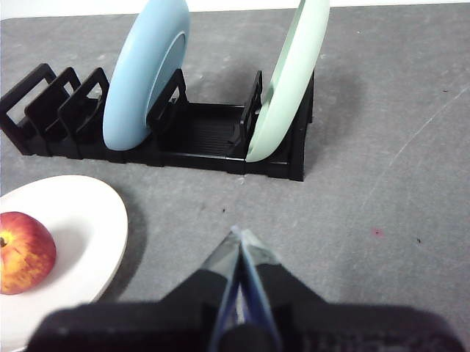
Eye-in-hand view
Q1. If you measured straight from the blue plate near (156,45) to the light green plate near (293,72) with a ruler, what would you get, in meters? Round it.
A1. approx. 0.14 metres

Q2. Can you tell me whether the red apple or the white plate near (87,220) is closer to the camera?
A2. the red apple

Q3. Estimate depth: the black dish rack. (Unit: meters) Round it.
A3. approx. 0.42 metres

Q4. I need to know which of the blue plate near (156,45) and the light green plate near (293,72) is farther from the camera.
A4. the blue plate

